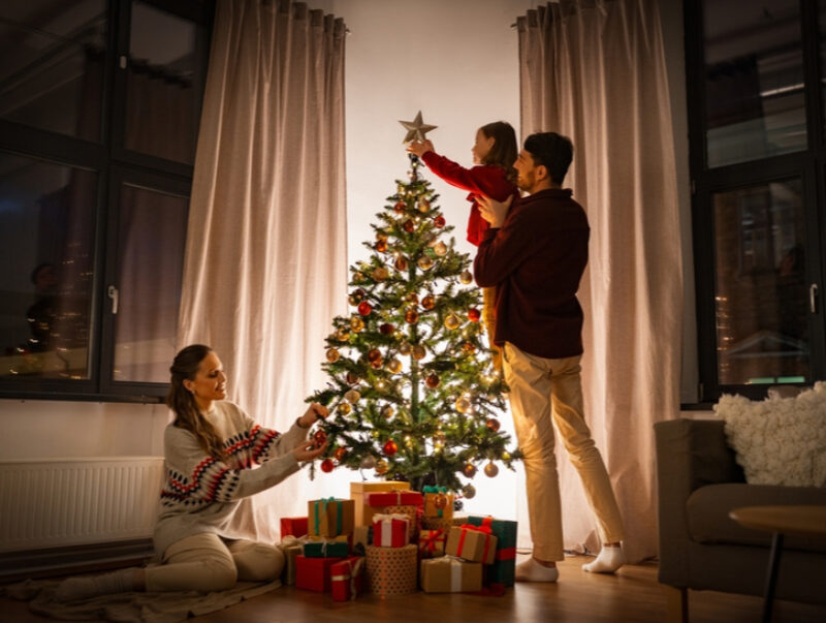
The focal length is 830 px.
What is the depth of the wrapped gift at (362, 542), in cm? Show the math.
Endpoints: (364, 525), (362, 555)
Actual span ≈ 11.0 cm
Apparent span = sqrt((364 - 362)^2 + (555 - 525)^2) = 30 px
Distance from the camera = focal length * actual span / apparent span = 830 * 11.0 / 30 = 304.3 cm
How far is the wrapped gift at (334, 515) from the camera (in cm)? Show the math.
Endpoints: (307, 518), (354, 518)
Actual span ≈ 17.7 cm
Apparent span = 354 - 307 = 47 px
Distance from the camera = focal length * actual span / apparent span = 830 * 17.7 / 47 = 312.6 cm
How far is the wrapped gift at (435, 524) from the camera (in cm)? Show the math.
Endpoints: (421, 521), (452, 524)
Actual span ≈ 11.9 cm
Apparent span = sqrt((452 - 421)^2 + (524 - 521)^2) = 31 px
Distance from the camera = focal length * actual span / apparent span = 830 * 11.9 / 31 = 318.6 cm
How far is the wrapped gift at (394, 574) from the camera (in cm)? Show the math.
Endpoints: (391, 547), (391, 597)
Actual span ≈ 17.3 cm
Apparent span = 597 - 547 = 50 px
Distance from the camera = focal length * actual span / apparent span = 830 * 17.3 / 50 = 287.2 cm
